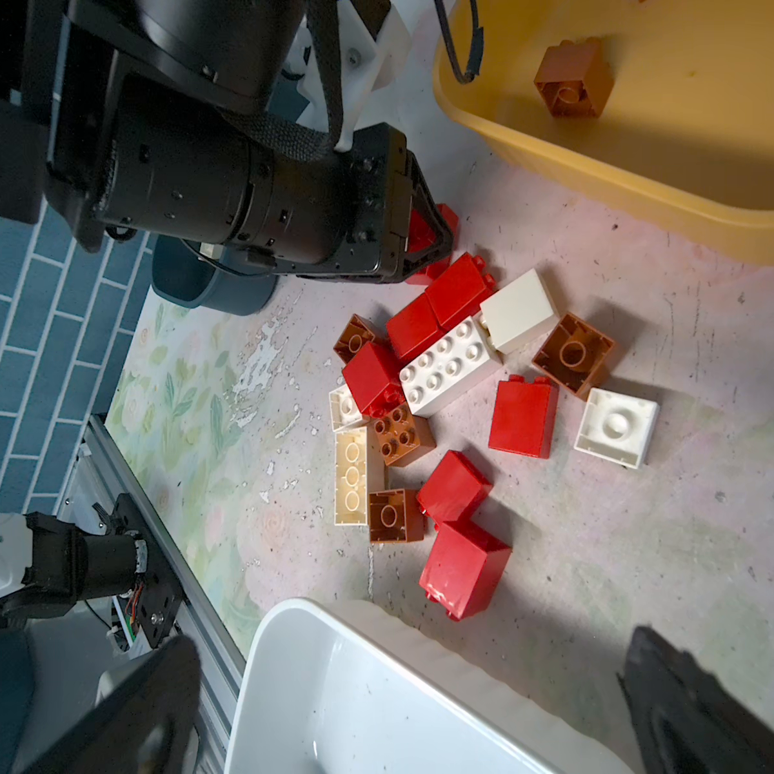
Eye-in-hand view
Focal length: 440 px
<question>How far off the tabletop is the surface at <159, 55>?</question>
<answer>0.212 m.</answer>
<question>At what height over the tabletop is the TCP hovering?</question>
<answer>0.170 m.</answer>
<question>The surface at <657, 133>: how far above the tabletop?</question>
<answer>0.000 m.</answer>
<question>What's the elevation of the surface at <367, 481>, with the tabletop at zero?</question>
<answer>0.021 m.</answer>
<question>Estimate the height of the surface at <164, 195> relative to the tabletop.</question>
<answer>0.194 m.</answer>
